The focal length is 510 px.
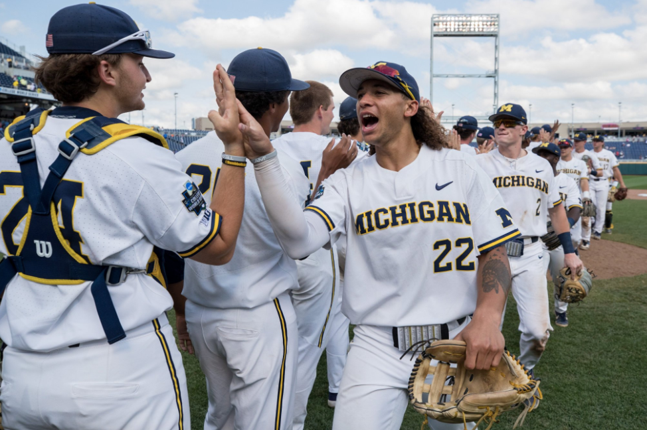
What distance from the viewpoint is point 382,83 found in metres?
2.79

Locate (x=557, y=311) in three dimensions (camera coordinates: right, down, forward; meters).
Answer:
(2.96, 1.22, 6.46)

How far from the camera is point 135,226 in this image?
1.82m

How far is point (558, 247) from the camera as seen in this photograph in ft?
21.3

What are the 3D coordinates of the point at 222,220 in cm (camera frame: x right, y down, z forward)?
(-39, 2, 198)

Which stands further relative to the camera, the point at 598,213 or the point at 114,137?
the point at 598,213

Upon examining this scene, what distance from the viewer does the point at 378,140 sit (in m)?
2.76

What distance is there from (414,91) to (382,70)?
0.22m

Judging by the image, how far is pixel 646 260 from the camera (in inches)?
394

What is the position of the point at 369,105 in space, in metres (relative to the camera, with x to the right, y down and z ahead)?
(0.25, -0.59, 2.78)

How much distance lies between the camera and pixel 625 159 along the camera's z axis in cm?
5269

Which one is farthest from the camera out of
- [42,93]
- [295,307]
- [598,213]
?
[42,93]

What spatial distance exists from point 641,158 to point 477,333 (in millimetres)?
57906

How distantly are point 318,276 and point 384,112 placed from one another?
134cm

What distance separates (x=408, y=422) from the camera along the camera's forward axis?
162 inches

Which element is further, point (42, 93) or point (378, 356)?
point (42, 93)

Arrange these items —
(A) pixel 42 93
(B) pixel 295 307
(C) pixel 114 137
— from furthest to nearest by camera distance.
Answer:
(A) pixel 42 93, (B) pixel 295 307, (C) pixel 114 137

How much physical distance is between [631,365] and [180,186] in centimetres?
517

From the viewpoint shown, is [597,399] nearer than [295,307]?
No

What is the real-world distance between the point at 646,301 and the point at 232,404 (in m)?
6.92

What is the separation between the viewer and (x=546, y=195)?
523 cm

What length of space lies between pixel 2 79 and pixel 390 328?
35859 mm

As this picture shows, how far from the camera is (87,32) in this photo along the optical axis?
1867 mm
